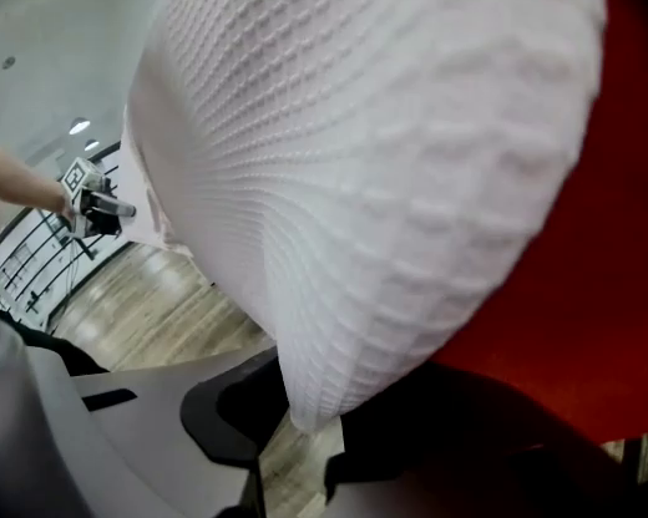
Looking at the surface at [162, 351] and the surface at [186, 268], the one further back is the surface at [186, 268].
The direct distance between the surface at [186, 268] and the surface at [181, 298] works out to 26 centimeters.
Measured from the camera, the surface at [181, 298] is 89 centimeters away.
